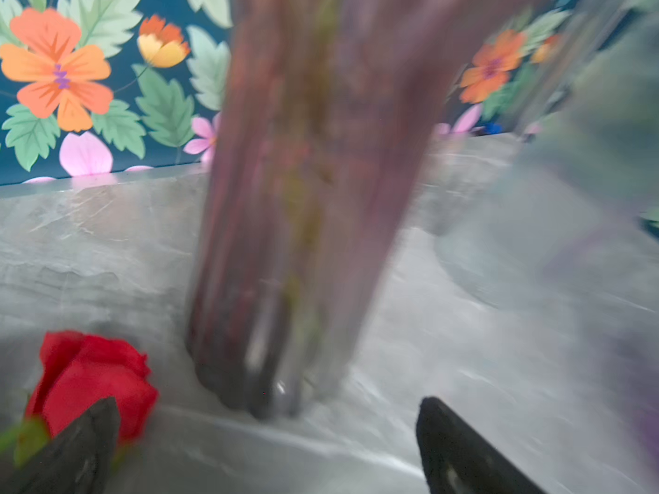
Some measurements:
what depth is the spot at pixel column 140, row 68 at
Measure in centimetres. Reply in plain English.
The z-distance from the camera to the spot at pixel column 140, row 68 is 23.1 cm.

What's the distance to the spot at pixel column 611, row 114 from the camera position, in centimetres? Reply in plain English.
Looking through the camera, the spot at pixel column 611, row 114 is about 20.8 cm away.

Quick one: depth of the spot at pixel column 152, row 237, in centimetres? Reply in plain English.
Looking through the camera, the spot at pixel column 152, row 237 is about 22.6 cm away.

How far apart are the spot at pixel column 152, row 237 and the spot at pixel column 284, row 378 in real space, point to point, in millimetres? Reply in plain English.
The 3D distance between the spot at pixel column 152, row 237 and the spot at pixel column 284, row 378 comes to 153 mm.

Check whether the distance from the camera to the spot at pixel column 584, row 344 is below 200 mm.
No

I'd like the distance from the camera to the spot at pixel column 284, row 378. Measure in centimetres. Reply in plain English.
The spot at pixel column 284, row 378 is at a depth of 15.4 cm.

